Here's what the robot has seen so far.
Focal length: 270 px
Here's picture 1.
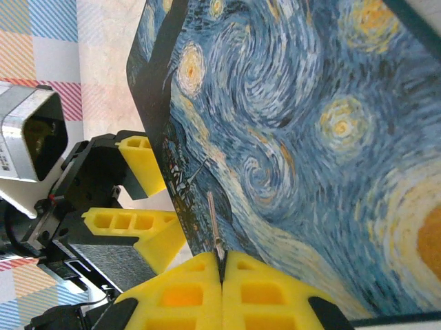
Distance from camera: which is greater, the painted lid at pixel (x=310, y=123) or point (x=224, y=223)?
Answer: Point (x=224, y=223), I'd say.
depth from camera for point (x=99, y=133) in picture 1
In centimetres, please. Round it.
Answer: Roughly 51 cm.
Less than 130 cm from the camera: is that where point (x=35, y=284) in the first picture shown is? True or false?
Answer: true
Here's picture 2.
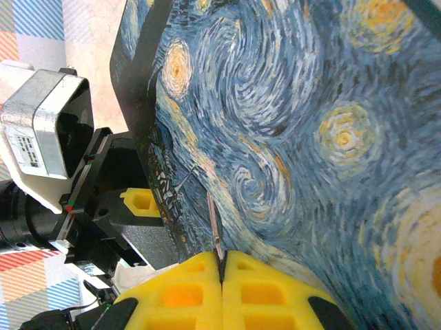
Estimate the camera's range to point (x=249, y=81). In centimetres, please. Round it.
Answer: Roughly 8 cm from the viewpoint.
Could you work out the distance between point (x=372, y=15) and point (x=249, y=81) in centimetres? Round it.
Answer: They're about 4 cm apart.
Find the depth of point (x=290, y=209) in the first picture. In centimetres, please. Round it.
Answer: The camera is 9 cm from point (x=290, y=209) in the first picture.
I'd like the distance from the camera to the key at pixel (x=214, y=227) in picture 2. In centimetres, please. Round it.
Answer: About 10 cm from the camera.
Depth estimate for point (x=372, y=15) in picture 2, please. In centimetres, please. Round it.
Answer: I'd say 6 cm.
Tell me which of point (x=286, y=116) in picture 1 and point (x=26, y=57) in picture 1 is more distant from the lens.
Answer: The more distant is point (x=26, y=57) in picture 1.
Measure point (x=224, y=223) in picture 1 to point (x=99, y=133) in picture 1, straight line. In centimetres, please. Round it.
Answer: The distance is about 46 cm.
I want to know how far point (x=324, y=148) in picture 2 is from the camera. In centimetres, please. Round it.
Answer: Somewhere near 7 cm.
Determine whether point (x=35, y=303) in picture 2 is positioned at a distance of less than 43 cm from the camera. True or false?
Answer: false
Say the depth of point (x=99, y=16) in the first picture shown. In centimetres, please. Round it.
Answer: That's 43 cm.
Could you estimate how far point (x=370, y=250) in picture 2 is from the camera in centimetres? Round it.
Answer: 6 cm or so.
